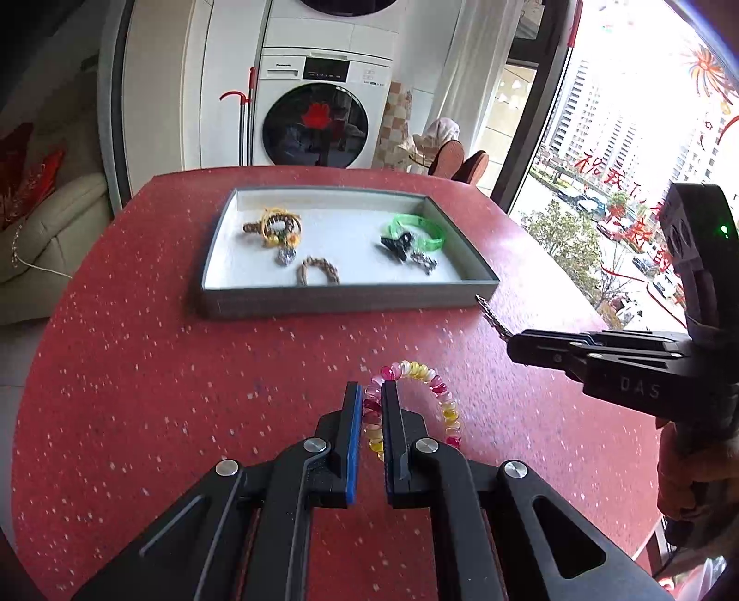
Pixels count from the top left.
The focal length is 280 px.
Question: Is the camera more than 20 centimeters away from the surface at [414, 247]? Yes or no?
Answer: yes

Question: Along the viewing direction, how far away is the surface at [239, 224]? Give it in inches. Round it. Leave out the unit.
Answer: 13

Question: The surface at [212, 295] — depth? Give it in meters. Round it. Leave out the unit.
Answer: 0.20

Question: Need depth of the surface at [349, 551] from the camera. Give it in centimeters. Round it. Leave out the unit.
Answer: 13

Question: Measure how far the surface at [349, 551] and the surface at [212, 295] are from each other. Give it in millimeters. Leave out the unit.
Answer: 207

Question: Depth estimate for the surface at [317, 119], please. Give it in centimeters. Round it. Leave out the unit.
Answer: 106

